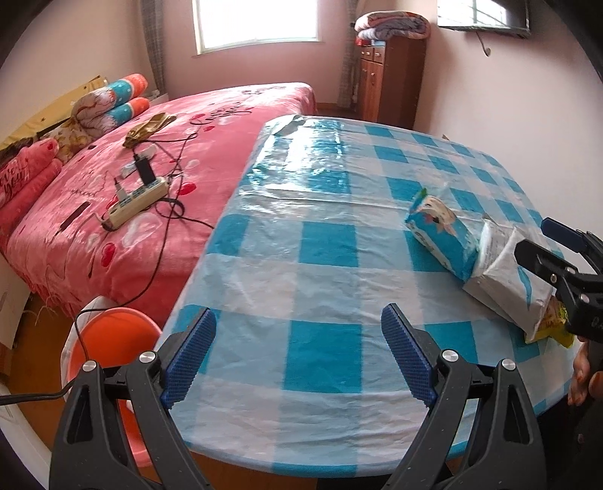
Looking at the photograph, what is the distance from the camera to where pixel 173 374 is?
6.3 centimetres

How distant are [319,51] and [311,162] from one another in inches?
100.08

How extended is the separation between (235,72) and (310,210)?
2.796 metres

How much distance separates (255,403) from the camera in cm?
13.0

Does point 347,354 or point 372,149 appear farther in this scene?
point 372,149

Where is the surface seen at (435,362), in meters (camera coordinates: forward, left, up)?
(0.065, -0.049, -0.042)

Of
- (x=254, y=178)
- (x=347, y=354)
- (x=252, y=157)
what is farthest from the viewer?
(x=252, y=157)

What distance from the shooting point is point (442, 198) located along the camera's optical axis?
0.284 m

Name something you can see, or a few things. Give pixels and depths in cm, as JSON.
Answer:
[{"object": "blue bag", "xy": [441, 234], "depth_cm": 19.7}, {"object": "pink bed", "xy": [210, 166], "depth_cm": 54.1}, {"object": "orange trash bin", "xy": [112, 339], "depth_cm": 26.2}, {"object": "power strip", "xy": [136, 201], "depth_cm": 42.7}]

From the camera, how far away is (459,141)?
90.8 centimetres

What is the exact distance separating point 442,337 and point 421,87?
1.784 metres

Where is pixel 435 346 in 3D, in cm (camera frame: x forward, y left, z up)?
(7.3, -5.4, -3.9)

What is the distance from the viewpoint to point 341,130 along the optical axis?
425mm

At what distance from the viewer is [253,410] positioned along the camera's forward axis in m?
0.127

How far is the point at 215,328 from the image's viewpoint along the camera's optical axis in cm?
10.9

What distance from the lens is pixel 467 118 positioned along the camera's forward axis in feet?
2.569

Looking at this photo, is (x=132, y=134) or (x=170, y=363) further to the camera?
(x=132, y=134)

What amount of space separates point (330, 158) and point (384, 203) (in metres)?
0.124
